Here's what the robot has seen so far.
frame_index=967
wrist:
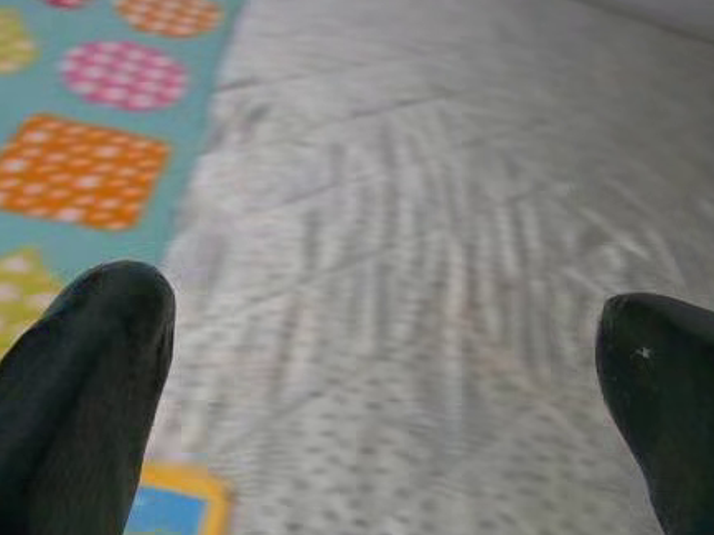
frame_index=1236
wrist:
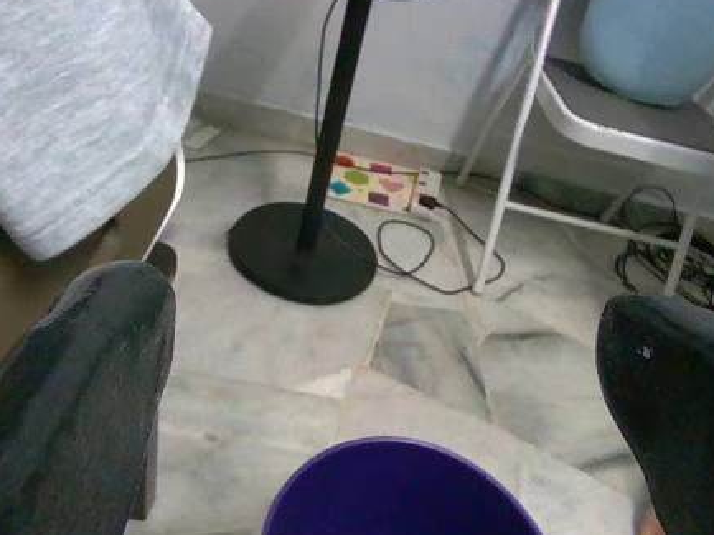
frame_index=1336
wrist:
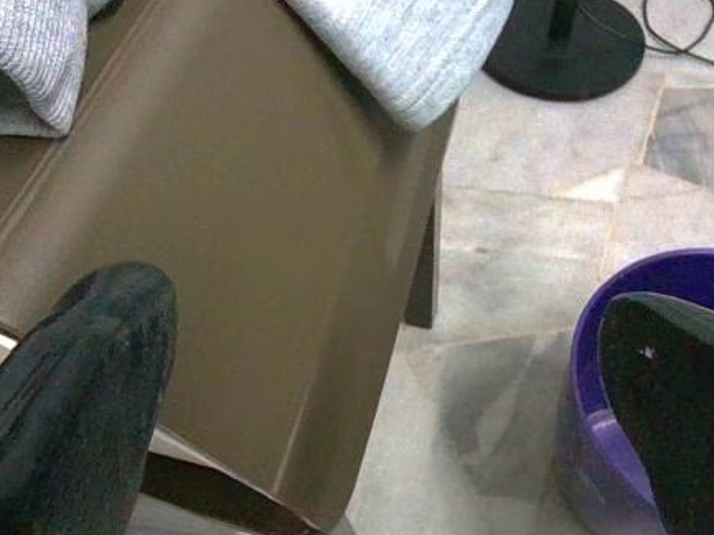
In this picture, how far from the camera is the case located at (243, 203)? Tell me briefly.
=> About 20.5 centimeters from the camera.
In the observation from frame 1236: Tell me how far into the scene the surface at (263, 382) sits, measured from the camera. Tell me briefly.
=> Close to 102.8 centimeters.
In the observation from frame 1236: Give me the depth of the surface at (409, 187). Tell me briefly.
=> Estimated at 153.3 centimeters.
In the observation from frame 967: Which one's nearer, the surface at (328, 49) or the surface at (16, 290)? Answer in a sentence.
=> The surface at (16, 290) is closest.
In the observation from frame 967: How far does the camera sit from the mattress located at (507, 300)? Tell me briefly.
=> 60.5 centimeters.
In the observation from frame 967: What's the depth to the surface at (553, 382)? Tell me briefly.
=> Roughly 54.9 centimeters from the viewpoint.
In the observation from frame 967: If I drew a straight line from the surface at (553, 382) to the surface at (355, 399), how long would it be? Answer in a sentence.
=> I get 17.5 centimeters.
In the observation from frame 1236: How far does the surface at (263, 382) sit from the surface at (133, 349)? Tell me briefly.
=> Around 97.1 centimeters, point to point.
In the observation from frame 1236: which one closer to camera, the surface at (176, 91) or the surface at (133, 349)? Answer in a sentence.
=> That would be the surface at (133, 349).
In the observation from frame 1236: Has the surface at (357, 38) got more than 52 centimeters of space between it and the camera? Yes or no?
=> Yes
